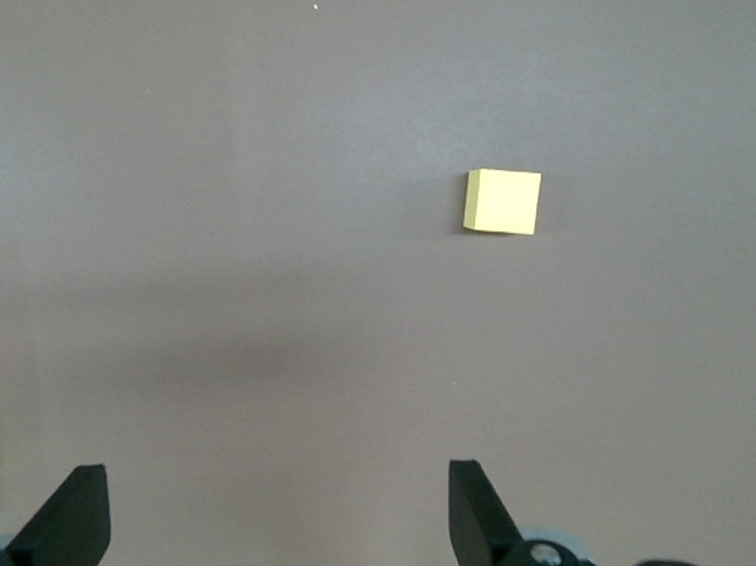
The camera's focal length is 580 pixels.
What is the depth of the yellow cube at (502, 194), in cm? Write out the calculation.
Actual size ~ 6.3 cm
Edge pixels: (499, 232), (504, 170)
Size in pixels = sqrt((504 - 499)**2 + (232 - 170)**2) = 62 px
Depth = focal length * actual size / size in pixels = 580 * 6.3 / 62 = 58.9 cm
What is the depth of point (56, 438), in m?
0.711
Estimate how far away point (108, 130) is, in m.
0.658
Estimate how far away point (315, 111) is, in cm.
64.3
